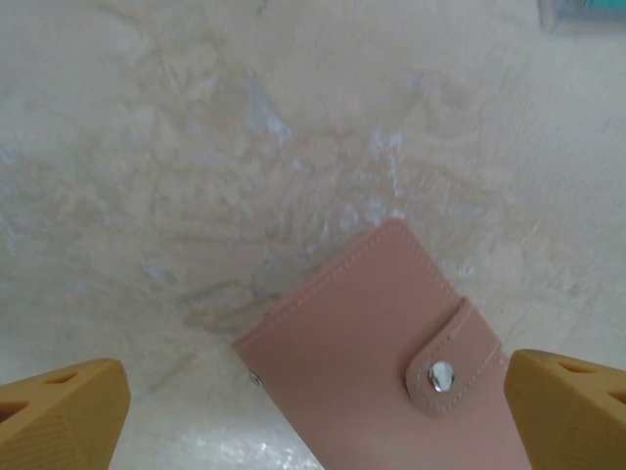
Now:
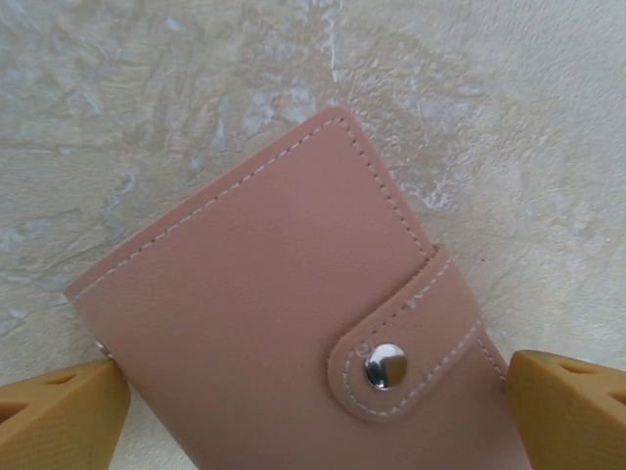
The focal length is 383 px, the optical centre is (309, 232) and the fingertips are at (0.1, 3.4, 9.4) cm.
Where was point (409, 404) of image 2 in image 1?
[459, 401]
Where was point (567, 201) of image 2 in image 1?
[556, 270]
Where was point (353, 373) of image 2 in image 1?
[422, 382]
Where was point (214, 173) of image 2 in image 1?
[322, 256]
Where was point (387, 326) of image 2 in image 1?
[440, 350]
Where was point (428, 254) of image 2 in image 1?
[458, 303]
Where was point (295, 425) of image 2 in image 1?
[389, 419]
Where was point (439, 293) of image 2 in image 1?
[469, 328]
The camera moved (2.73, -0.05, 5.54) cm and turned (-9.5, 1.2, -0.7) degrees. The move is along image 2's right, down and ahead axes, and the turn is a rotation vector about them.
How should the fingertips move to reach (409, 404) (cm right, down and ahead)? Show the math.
In image 1: (459, 401)
Lens distortion: small
With the camera's turn undone = (459, 401) rotated by (9.5, -1.2, 0.7) degrees = (440, 330)
Shift in y = 330 - 404 = -74 px
Pixels from centre = 330 - 232 = 98 px
Depth = (focal length * move down - pixels from centre * move ahead) / shift = (383 * (-0.05) - 98 * 5.54) / (-74) = (-19.15 - 542.92) / (-74) = -562.07 / (-74) = 7.6 cm
Right of the camera = (x - centre x) * depth / focal length = (409 - 309) * 7.6 / 383 = 2.0 cm
Down from the camera = (y - centre y) * depth / focal length = (404 - 232) * 7.6 / 383 = 3.4 cm
Offset = (right, down, depth) - fingertips = (2.0, 3.4, 7.6) - (0.1, 3.4, 9.4) = (1.9, 0.0, -1.8) cm
If I closed now, would that point be between the fingertips? yes
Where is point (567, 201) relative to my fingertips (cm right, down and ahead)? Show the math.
In image 1: (556, 270)
Lens distortion: small
With the camera's turn undone = (556, 270) rotated by (9.5, -1.2, 0.7) degrees = (544, 209)
Shift in x = 544 - 567 = -23 px
Pixels from centre = 544 - 309 = 235 px
Depth = (focal length * move right - pixels from centre * move ahead) / shift = (383 * 2.73 - 235 * 5.54) / (-23) = (1045.59 - 1301.9) / (-23) = -256.31 / (-23) = 11.1 cm
Right of the camera ≈ 7.6 cm
Down from the camera ≈ -0.9 cm
Offset = (right, down, depth) - fingertips = (7.6, -0.9, 11.1) - (0.1, 3.4, 9.4) = (7.5, -4.3, 1.7) cm
If I closed now, would that point be between the fingertips? no
